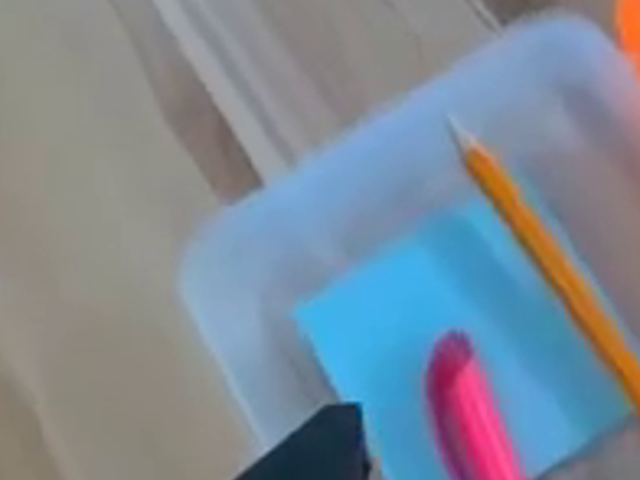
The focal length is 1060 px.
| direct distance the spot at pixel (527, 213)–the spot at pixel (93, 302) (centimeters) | 13 |
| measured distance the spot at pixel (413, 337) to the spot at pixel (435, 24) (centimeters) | 10 |
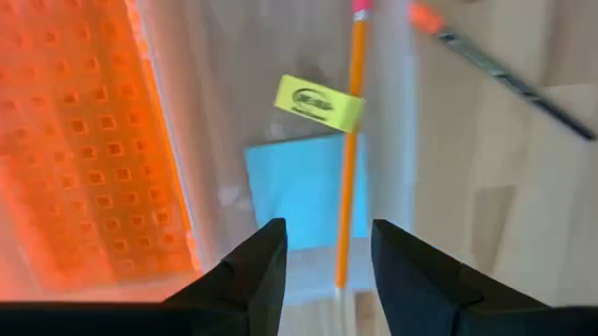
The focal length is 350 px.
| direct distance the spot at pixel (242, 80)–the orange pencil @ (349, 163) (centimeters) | 8 |
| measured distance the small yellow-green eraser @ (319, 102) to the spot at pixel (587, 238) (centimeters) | 26 |
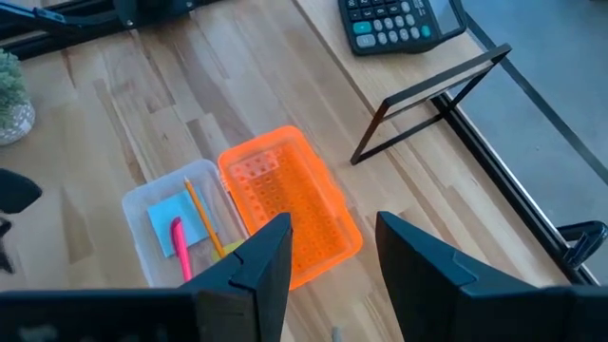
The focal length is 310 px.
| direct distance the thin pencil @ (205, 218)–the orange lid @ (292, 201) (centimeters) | 13 |
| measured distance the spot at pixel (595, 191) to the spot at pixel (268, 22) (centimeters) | 183 |
